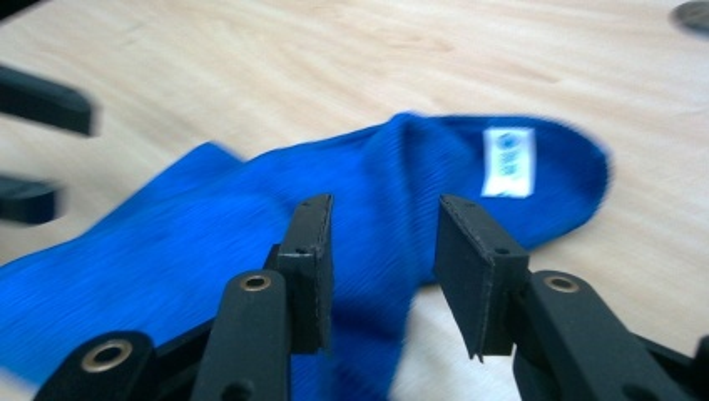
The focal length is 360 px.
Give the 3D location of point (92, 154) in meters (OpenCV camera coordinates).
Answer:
(-0.171, -0.031, 0.237)

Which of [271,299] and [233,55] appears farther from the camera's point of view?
[233,55]

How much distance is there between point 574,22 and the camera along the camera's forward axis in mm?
251

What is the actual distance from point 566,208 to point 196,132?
21.7 cm

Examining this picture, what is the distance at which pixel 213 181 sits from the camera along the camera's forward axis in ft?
0.609

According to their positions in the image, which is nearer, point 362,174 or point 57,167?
point 362,174

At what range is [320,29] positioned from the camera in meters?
0.287

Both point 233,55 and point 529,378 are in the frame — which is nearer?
point 529,378

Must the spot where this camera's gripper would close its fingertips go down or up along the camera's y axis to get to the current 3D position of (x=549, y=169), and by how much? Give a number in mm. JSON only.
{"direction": "up", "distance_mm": 23}

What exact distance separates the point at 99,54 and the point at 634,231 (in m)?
0.400

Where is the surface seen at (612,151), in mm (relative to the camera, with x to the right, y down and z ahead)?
(135, -26, 186)

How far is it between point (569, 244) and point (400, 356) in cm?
9.1

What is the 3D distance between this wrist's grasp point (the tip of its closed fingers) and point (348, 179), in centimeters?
6.4

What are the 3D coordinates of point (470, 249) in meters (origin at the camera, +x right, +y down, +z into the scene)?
(0.026, 0.011, 0.081)

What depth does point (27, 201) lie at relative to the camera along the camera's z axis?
0.132 m

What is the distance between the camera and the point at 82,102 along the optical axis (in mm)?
168

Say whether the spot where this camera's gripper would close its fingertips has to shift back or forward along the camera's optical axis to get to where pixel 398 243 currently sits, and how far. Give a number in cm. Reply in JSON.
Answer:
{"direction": "forward", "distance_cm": 3.2}

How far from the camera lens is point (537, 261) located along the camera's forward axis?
0.520 feet

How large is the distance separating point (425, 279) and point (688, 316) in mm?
100

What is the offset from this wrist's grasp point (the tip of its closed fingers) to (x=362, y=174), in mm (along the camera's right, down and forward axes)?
(-5, -21, 59)

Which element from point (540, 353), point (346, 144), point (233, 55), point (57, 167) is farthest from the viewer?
point (233, 55)

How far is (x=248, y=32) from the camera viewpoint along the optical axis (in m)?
0.298

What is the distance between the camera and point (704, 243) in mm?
154

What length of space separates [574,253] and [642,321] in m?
0.034

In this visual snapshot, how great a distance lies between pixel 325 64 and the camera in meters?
0.259

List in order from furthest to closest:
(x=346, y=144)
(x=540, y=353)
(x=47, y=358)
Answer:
1. (x=346, y=144)
2. (x=47, y=358)
3. (x=540, y=353)

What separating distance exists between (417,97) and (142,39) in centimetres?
25.2
